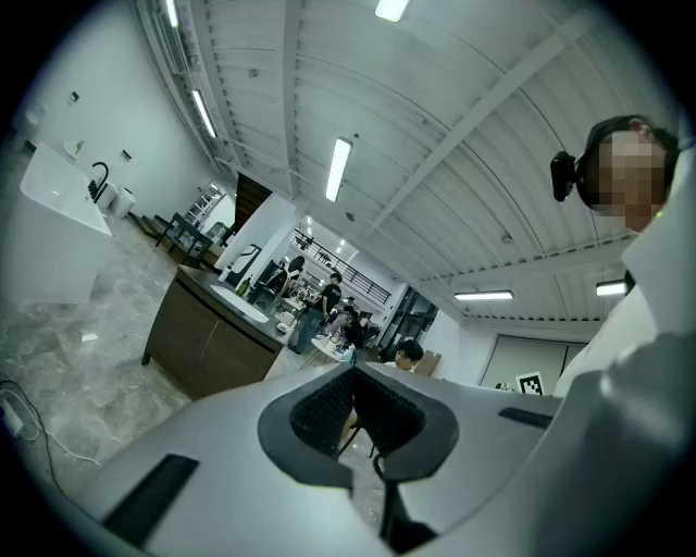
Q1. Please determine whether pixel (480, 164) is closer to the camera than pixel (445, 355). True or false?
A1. True.

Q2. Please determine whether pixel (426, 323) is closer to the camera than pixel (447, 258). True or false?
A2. False.

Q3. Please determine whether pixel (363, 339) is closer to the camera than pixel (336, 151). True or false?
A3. False.

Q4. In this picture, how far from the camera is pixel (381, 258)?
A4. Approx. 3.77 m.

